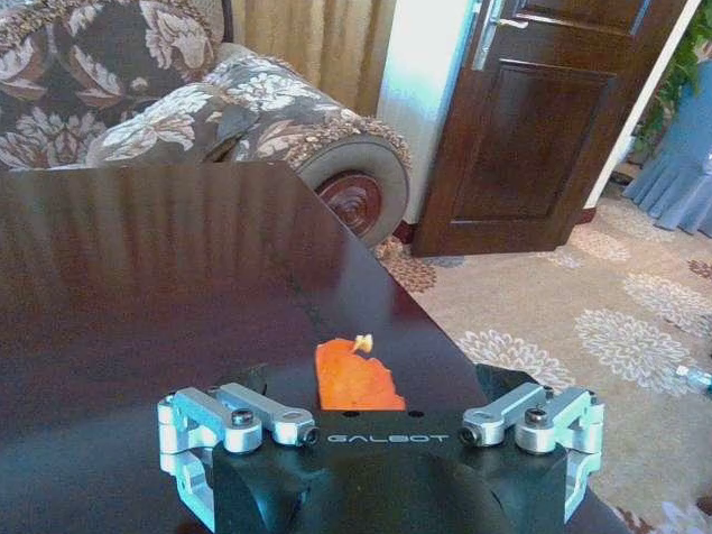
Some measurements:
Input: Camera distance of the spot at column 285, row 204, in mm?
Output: 365 mm
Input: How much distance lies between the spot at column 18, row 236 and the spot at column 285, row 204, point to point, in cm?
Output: 18.2 cm
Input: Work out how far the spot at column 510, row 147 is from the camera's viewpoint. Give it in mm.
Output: 1744 mm
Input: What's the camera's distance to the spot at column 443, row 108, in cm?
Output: 163.8 cm
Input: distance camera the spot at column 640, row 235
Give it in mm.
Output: 2527 mm
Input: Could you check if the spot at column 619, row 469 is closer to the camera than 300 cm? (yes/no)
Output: yes
